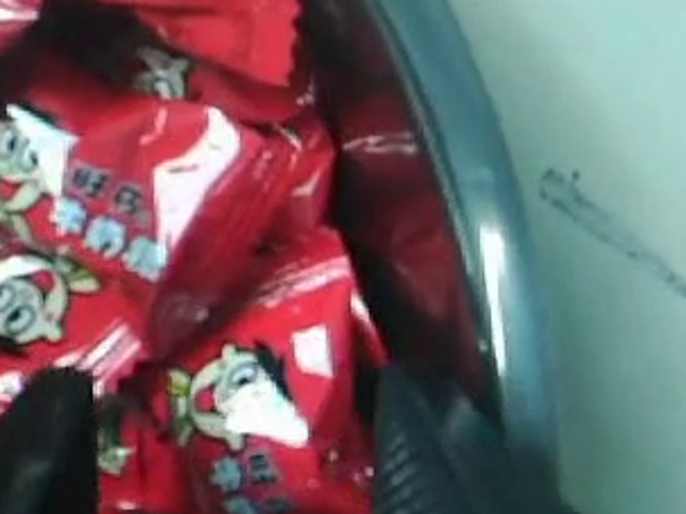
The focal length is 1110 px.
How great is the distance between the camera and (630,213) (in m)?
0.16

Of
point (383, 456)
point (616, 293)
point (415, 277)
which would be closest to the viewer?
point (383, 456)

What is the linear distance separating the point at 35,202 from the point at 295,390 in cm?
3.7

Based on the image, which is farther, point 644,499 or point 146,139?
point 644,499

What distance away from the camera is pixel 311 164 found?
0.441 feet

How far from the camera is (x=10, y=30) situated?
0.11 metres

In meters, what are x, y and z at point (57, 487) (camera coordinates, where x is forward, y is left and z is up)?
(0.094, 0.024, -0.019)

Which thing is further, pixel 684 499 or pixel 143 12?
pixel 684 499

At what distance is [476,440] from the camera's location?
0.10m

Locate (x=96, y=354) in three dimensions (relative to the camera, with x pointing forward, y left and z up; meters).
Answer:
(0.135, 0.030, -0.012)

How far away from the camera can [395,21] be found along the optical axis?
0.12m

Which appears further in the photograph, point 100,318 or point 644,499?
point 644,499

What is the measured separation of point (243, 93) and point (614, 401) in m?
0.07

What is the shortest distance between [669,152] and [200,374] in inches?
2.95

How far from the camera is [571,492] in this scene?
0.17 meters

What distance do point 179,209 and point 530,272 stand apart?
39 millimetres

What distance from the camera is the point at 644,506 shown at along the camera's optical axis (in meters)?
0.17

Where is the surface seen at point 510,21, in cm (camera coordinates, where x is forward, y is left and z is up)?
(15.9, -2.4, 3.4)

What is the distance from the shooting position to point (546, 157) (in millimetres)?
161

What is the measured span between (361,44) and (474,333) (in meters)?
0.03

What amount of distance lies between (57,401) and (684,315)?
97 mm

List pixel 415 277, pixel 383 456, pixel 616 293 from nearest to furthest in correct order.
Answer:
pixel 383 456 → pixel 415 277 → pixel 616 293

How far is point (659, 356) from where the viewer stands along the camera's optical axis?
16.5cm
